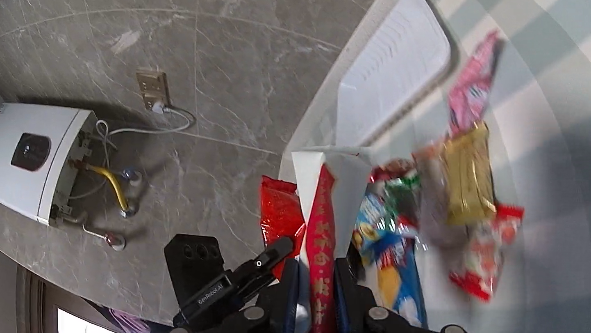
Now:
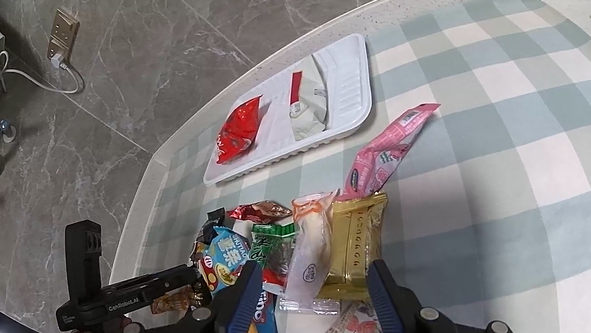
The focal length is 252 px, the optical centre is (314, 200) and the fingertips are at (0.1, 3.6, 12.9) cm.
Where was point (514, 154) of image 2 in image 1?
[579, 54]
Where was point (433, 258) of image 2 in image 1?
[535, 172]
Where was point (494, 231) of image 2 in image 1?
[582, 133]
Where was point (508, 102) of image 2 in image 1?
[557, 4]
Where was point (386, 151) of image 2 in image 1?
[472, 85]
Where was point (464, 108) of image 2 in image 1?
[524, 24]
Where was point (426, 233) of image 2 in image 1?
[525, 150]
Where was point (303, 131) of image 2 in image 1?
[405, 87]
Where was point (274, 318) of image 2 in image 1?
[414, 259]
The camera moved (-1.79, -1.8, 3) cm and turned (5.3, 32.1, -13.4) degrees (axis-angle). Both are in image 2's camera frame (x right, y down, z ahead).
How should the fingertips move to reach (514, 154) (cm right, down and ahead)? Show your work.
Same point in image 1: (579, 54)
Lens distortion: too large to triangulate
Depth by eye ≈ 14.5 cm
Right of the camera ≈ 15.3 cm
Down from the camera ≈ -3.5 cm
Offset = (right, down, depth) - fingertips = (15.3, -3.5, 14.5) - (0.1, 3.6, 12.9) = (15.2, -7.1, 1.6) cm
If I closed now, would that point be between the fingertips? no
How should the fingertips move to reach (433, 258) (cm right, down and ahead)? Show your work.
Same point in image 1: (535, 172)
Lens distortion: too large to triangulate
Depth by eye ≈ 15.7 cm
Right of the camera ≈ 8.2 cm
Down from the camera ≈ 4.0 cm
Offset = (right, down, depth) - fingertips = (8.2, 4.0, 15.7) - (0.1, 3.6, 12.9) = (8.1, 0.4, 2.8) cm
If I closed now, would that point be between the fingertips? no
